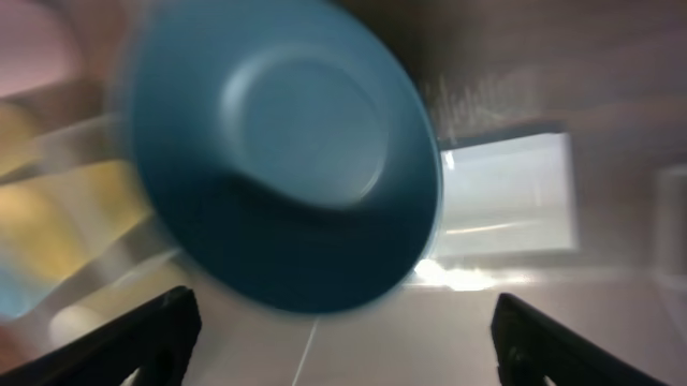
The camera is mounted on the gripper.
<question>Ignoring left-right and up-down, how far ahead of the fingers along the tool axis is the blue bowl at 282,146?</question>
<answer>0.146 m</answer>
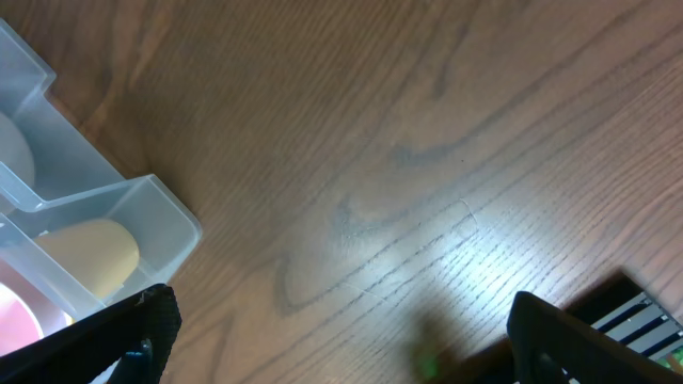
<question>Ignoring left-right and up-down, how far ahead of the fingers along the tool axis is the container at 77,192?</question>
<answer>0.195 m</answer>
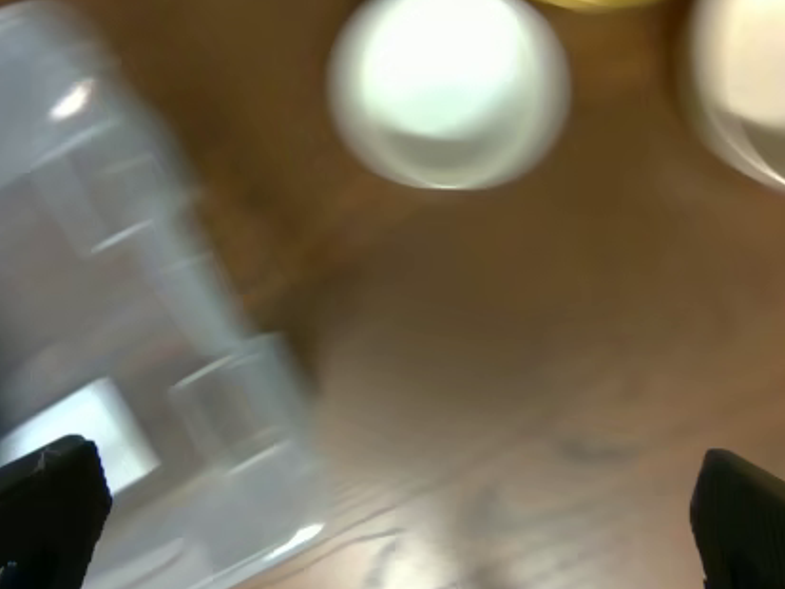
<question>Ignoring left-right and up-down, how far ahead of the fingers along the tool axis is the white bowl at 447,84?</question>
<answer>0.334 m</answer>
